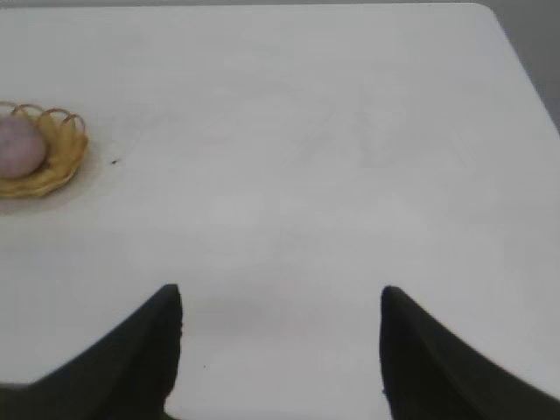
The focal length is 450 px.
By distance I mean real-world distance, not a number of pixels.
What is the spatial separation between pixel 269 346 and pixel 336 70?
340 mm

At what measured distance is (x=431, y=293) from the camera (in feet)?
1.16

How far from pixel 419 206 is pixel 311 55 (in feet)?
0.83

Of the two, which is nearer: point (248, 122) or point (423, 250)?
point (423, 250)

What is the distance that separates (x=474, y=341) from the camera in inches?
12.97

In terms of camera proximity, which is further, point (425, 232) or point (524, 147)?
point (524, 147)

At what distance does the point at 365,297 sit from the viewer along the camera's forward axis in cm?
35.4

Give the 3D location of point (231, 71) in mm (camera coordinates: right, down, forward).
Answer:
(-62, -156, 541)

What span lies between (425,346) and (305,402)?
9.65 inches

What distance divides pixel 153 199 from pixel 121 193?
33 mm

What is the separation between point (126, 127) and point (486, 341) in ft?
1.31

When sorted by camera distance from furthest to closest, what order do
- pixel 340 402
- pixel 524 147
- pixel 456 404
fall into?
1. pixel 524 147
2. pixel 340 402
3. pixel 456 404

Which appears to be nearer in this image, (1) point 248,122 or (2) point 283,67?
(1) point 248,122

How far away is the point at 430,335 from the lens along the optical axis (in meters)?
0.09

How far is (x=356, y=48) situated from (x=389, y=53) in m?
0.04

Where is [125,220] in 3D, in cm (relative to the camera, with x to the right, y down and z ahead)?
(-14.3, 1.8, 41.1)

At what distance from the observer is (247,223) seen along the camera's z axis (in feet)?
1.32

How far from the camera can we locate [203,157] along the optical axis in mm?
454

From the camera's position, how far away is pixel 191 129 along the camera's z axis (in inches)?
18.96

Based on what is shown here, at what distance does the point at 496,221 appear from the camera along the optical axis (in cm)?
39.2

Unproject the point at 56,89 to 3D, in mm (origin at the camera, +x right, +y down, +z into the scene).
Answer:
(-267, -131, 534)

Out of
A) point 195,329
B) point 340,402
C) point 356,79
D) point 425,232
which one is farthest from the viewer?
point 356,79

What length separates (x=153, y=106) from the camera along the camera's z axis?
508 millimetres
